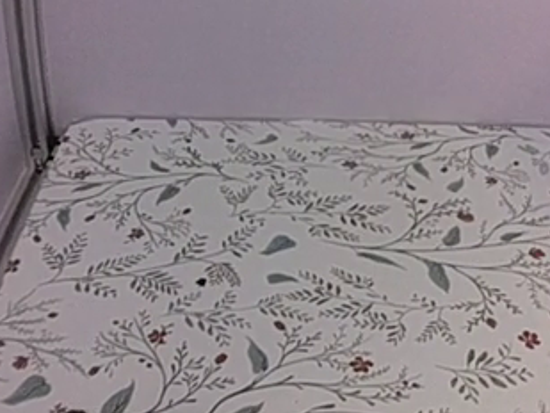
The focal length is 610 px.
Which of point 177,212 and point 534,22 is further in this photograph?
point 534,22

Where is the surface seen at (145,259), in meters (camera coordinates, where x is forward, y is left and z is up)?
(0.472, 0.102, -0.042)

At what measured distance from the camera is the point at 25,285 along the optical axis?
0.438m

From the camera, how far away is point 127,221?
1.666ft

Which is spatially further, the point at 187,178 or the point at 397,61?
the point at 397,61

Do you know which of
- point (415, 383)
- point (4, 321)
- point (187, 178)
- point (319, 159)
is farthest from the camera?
point (319, 159)

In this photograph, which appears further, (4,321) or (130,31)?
(130,31)

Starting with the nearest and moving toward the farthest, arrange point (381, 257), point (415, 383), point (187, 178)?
point (415, 383)
point (381, 257)
point (187, 178)

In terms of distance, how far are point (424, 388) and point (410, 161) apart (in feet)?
0.928

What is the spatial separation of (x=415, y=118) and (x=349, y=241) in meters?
0.232

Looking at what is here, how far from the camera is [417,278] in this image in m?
0.464

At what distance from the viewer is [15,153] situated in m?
0.601

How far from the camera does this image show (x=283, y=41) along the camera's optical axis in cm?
60.6

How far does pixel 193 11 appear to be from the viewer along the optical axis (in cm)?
58.3

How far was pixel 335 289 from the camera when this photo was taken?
45.2 cm

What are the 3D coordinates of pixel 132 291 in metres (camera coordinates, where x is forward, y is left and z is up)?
(0.443, 0.106, -0.063)

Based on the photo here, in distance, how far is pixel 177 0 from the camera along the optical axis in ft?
1.886

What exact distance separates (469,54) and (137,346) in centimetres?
45.5

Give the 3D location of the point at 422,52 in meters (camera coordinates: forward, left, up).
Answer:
(0.618, -0.156, 0.164)

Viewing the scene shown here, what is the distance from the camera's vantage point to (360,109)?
65.7cm

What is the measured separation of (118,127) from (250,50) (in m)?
0.162

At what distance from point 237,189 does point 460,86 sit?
11.07 inches

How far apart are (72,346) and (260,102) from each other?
1.144 feet
